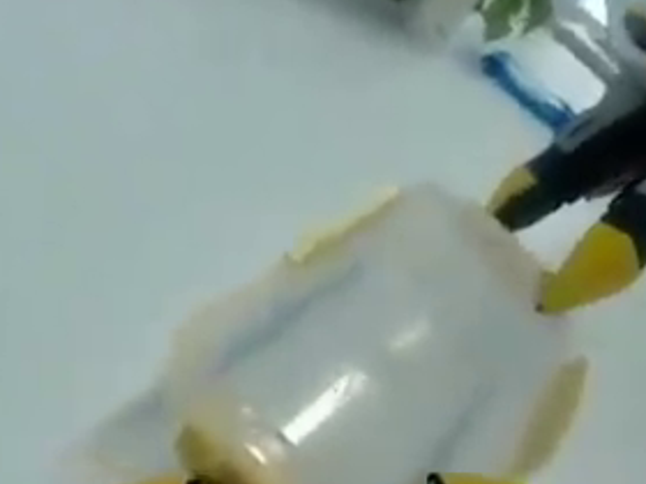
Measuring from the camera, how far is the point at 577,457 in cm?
26.4

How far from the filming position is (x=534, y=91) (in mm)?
681

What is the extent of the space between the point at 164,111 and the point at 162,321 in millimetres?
153

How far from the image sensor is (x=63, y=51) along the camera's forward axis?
11.40 inches

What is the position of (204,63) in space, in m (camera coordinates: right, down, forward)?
(-0.091, -0.138, 0.355)

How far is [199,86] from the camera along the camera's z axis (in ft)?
1.084

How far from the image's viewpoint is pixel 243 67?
14.77 inches

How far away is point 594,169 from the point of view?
244mm

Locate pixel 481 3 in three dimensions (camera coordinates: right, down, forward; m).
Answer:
(0.223, -0.336, 0.608)

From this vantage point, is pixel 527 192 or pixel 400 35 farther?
pixel 400 35

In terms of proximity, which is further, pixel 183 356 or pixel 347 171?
pixel 347 171

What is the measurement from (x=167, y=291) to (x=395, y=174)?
0.703 feet

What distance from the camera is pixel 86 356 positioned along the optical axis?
17.6 cm

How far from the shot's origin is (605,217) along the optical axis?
19.3cm

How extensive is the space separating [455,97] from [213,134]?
14.03 inches

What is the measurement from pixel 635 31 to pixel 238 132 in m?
0.246

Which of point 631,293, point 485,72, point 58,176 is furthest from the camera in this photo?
point 485,72

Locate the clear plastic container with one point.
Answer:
(367,367)
